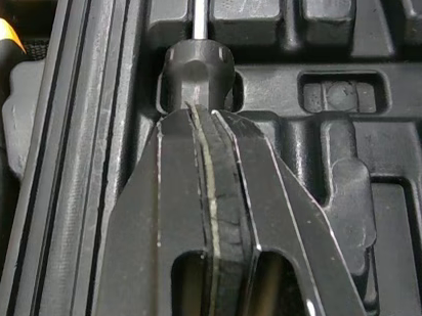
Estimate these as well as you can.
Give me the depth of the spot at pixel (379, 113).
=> 11.9 cm
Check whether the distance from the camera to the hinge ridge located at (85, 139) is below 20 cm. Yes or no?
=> Yes
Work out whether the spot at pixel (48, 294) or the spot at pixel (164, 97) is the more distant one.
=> The spot at pixel (164, 97)
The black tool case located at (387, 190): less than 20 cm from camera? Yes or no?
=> Yes
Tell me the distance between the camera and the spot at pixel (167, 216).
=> 6.1 cm
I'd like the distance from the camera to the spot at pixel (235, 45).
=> 12.5 cm
